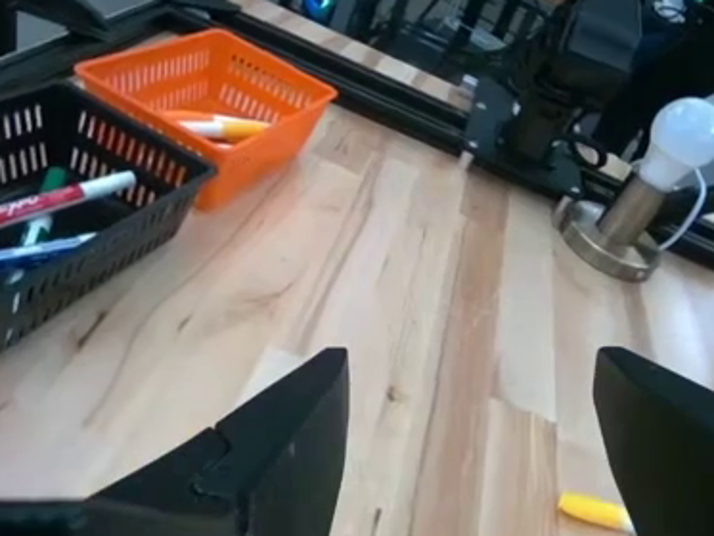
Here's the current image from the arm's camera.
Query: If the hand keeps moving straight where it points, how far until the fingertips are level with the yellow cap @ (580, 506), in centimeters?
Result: 17.1
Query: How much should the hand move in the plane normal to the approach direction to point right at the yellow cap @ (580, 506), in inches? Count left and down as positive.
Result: (-2.9, 6.9)
